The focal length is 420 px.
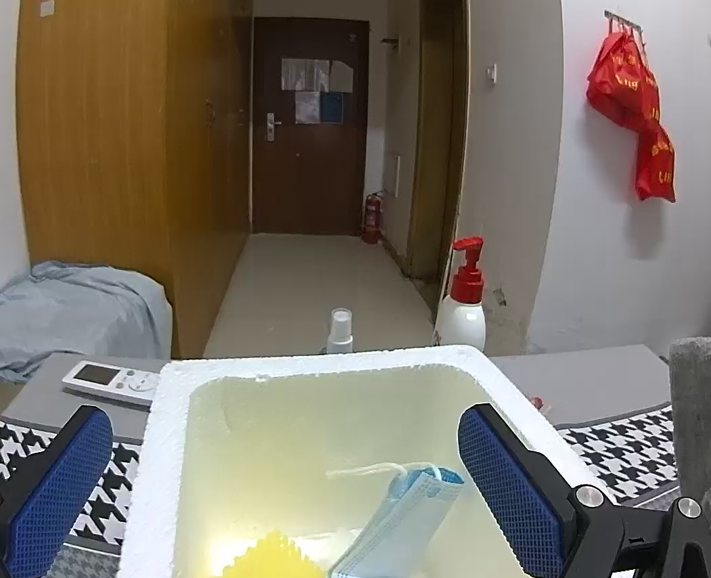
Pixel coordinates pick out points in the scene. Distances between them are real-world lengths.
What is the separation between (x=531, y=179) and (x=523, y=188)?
6.0 cm

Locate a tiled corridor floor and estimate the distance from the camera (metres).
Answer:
(316, 275), 2.872 metres

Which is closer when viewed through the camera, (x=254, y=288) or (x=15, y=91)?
(x=15, y=91)

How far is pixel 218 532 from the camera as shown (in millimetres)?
196

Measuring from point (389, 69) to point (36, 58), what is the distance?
2964 mm

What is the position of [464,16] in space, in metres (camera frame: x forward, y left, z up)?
(1.740, -0.612, 1.357)

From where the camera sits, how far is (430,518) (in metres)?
0.182

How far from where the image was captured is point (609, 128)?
3.896ft

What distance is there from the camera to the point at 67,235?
1.173 m

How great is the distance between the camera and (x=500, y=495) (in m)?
0.087

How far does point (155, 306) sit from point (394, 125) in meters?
2.601

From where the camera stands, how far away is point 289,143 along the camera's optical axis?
3525 millimetres

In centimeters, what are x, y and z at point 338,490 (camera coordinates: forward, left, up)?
(23.0, 0.7, -12.1)

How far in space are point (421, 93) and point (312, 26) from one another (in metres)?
1.444

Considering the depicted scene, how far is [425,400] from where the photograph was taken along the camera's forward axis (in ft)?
0.729

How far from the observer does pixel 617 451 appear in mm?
368

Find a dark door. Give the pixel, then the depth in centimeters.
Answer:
(309,133), 352.3 centimeters

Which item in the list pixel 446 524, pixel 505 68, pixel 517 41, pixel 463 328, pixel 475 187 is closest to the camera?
pixel 446 524

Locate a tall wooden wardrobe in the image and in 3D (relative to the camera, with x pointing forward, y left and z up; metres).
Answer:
[126,120], at (1.071, 0.688, 0.531)

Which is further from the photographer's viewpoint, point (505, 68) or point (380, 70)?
point (380, 70)
